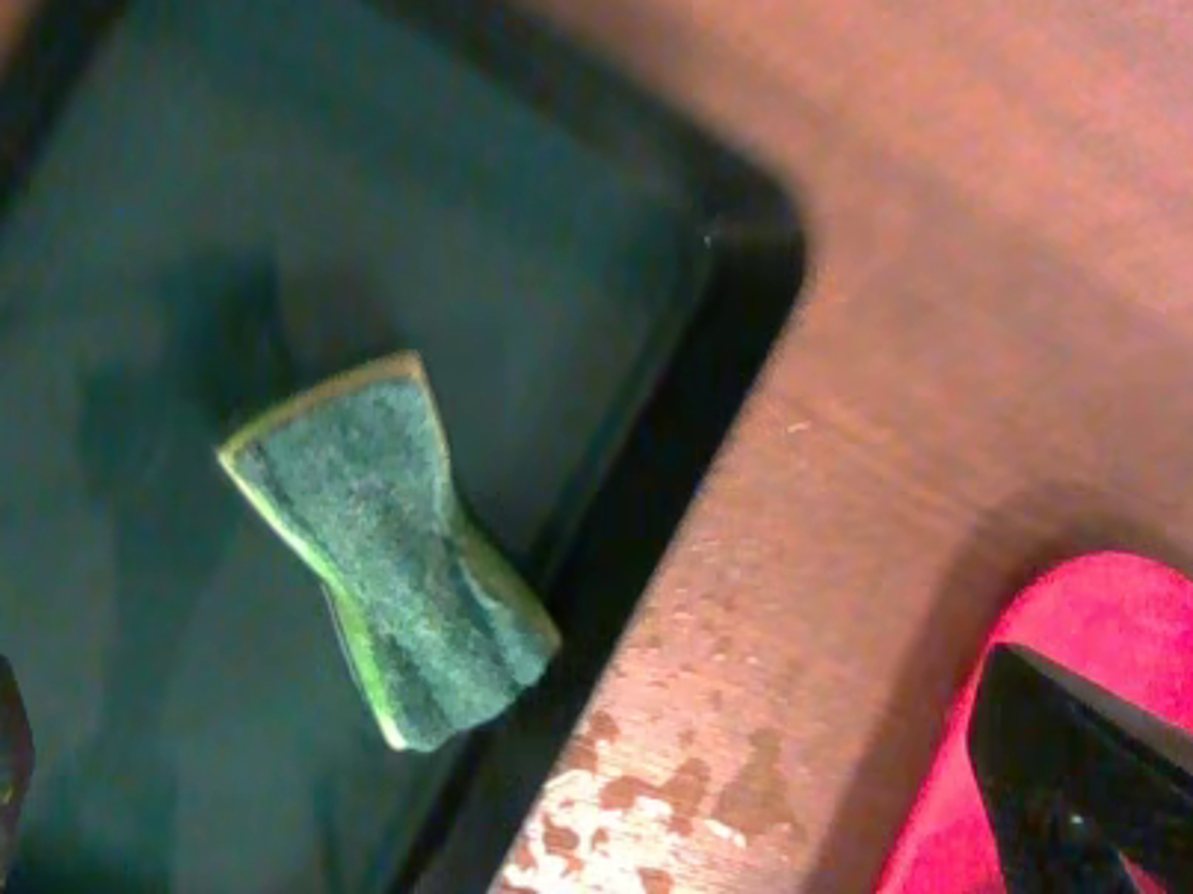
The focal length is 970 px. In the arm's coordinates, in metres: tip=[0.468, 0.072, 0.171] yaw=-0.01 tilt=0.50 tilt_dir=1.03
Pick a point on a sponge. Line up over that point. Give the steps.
Sponge: pixel (335, 463)
Spot straight below the gripper: (344, 487)
Offset right in the image ~ -0.002 m
Offset up in the image ~ 0.006 m
Image right, in the arm's axes = (cos(yaw), sin(yaw)) = (cos(-0.01), sin(-0.01)) = (1.000, -0.010)
Image up, in the arm's axes = (-sin(yaw), cos(yaw)) = (0.010, 1.000)
Move = offset right * image right + offset up * image up = -0.002 * (1.000, -0.010) + 0.006 * (0.010, 1.000) = (-0.002, 0.006) m
Goal = tip + move = (0.468, 0.072) + (-0.002, 0.006) = (0.466, 0.078) m
Distance to move = sqrt((-0.002)**2 + 0.006**2) = 0.006 m
Already lined up (within 0.02 m)? 0.006 < 0.02, so yes
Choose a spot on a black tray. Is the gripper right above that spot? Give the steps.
Black tray: pixel (303, 167)
Spot straight below the gripper: (344, 487)
Offset right in the image ~ -0.009 m
Offset up in the image ~ 0.080 m
Image right, in the arm's axes = (cos(yaw), sin(yaw)) = (cos(-0.01), sin(-0.01)) = (1.000, -0.010)
Image up, in the arm's axes = (-sin(yaw), cos(yaw)) = (0.010, 1.000)
Move = offset right * image right + offset up * image up = -0.009 * (1.000, -0.010) + 0.080 * (0.010, 1.000) = (-0.008, 0.080) m
Goal = tip + move = (0.468, 0.072) + (-0.008, 0.080) = (0.460, 0.152) m
Distance to move = sqrt((-0.008)**2 + 0.080**2) = 0.080 m
Lined up (within 0.02 m)? 0.080 >= 0.02, so no
